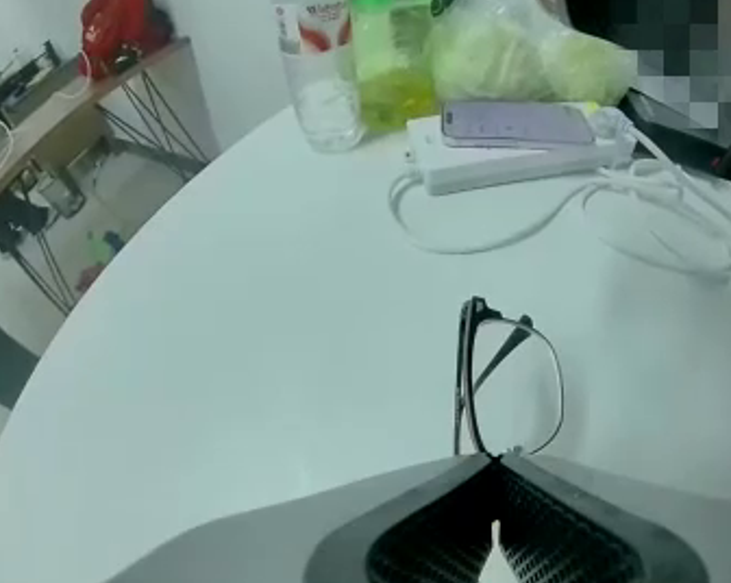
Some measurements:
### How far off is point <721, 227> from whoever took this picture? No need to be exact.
201 millimetres.

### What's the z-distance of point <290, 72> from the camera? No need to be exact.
294 millimetres.

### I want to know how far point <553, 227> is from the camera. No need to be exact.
250 millimetres.

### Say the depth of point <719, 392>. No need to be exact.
139 millimetres.

